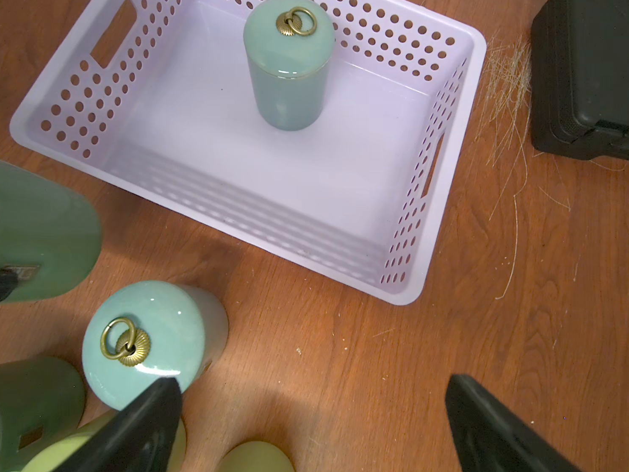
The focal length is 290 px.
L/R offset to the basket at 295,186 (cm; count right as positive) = -2.5
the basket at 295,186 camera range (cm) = 30.7
